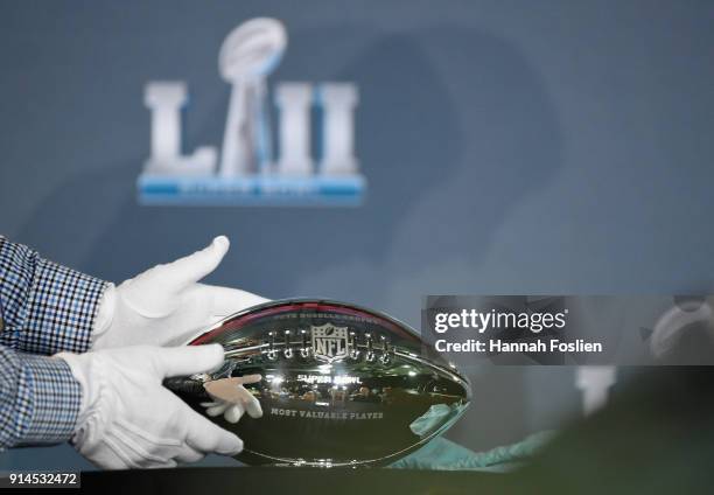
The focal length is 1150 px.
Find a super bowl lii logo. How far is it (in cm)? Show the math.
Pixel: (254, 134)
Endpoints: (152, 144), (352, 127)
Size in pixels = √((352 - 152)² + (144 - 127)²) = 201 px
True size ≈ 40.6 cm
Depth = focal length · true size / size in pixels = 1150 · 40.6 / 201 = 232.3 cm
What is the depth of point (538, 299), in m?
2.314
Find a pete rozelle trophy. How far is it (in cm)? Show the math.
Pixel: (329, 385)
Endpoints: (170, 378), (467, 404)
Size in pixels = √((467 - 170)² + (404 - 378)²) = 298 px
True size ≈ 25.5 cm
Depth = focal length · true size / size in pixels = 1150 · 25.5 / 298 = 98.4 cm
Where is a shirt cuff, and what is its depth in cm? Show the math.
Pixel: (61, 309)
Endpoints: (47, 354), (74, 270)
Size in pixels = √((74 - 47)² + (354 - 270)²) = 88 px
True size ≈ 8.8 cm
Depth = focal length · true size / size in pixels = 1150 · 8.8 / 88 = 115.0 cm
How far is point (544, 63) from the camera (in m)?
2.364
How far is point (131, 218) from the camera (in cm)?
232.1
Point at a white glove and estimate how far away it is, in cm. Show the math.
Pixel: (144, 408)
Endpoints: (57, 356), (242, 443)
Size in pixels = √((242 - 57)² + (443 - 356)²) = 204 px
True size ≈ 17.1 cm
Depth = focal length · true size / size in pixels = 1150 · 17.1 / 204 = 96.4 cm
